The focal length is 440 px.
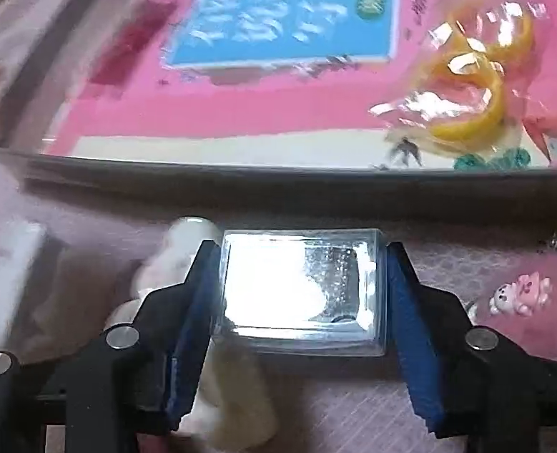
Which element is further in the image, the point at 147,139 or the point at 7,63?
the point at 7,63

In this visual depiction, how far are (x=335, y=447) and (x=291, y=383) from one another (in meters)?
0.026

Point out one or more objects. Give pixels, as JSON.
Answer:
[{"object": "clear plastic case", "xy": [301, 294]}]

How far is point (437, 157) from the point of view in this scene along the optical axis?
0.149m

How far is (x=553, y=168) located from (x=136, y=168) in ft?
0.437

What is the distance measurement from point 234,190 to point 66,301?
99 mm

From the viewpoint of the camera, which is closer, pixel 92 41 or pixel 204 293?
pixel 204 293

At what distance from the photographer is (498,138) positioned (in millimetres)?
143

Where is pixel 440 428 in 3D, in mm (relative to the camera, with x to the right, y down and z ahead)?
(28, 37, 68)

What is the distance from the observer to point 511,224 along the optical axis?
0.419ft

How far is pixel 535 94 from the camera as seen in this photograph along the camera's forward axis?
14.3 centimetres

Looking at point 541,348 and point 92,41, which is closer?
point 541,348

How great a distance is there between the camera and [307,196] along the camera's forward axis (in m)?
0.138

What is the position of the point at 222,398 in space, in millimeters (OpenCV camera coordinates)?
(-16, 50, 119)

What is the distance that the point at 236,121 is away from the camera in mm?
188

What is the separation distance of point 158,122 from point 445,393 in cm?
18.0

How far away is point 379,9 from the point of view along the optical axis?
18.6cm

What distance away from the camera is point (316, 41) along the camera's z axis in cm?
19.1
